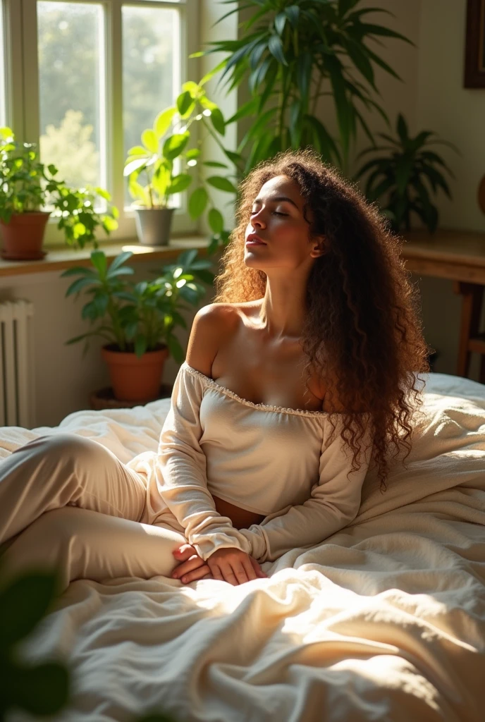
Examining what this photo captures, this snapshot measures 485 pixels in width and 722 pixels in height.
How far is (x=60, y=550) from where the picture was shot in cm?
151

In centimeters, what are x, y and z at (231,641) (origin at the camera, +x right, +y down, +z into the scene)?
(-2, 41, 133)

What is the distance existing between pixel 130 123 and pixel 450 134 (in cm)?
134

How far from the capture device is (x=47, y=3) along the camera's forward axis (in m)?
3.04

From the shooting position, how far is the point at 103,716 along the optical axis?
1.16m

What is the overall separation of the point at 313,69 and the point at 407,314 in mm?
1895

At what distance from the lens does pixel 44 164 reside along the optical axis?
2982 mm

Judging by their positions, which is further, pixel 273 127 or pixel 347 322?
pixel 273 127

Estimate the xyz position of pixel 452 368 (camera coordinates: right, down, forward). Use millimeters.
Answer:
(916, 32, 3961)

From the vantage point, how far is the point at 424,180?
396 centimetres

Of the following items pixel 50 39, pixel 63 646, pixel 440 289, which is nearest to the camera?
pixel 63 646

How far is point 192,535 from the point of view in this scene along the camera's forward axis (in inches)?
66.4

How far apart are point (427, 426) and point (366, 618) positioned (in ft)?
2.18

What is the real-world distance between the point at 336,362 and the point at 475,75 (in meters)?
2.29

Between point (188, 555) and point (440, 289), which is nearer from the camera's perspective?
point (188, 555)

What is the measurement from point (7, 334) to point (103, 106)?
3.19 feet

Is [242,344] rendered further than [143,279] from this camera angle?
No

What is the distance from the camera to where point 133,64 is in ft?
11.0

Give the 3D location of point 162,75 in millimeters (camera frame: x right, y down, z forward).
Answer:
(-305, -1089, 3469)

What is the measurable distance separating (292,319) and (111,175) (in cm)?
171

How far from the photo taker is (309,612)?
1455mm

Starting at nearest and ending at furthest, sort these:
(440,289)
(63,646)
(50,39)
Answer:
1. (63,646)
2. (50,39)
3. (440,289)

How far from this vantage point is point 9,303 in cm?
287
